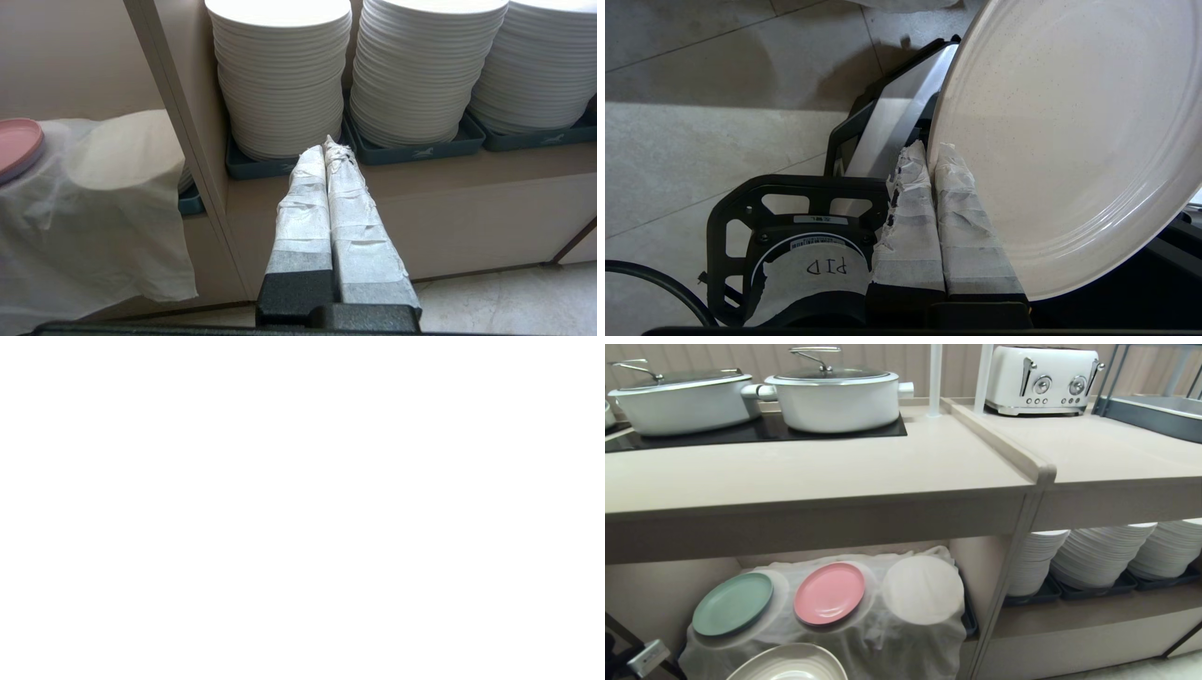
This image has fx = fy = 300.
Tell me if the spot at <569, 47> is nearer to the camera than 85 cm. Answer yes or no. yes
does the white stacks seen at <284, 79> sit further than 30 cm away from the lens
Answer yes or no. yes
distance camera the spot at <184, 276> 60.0 cm
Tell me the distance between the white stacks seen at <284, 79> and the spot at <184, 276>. 42.9 cm
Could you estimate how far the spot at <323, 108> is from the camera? 55.6 cm
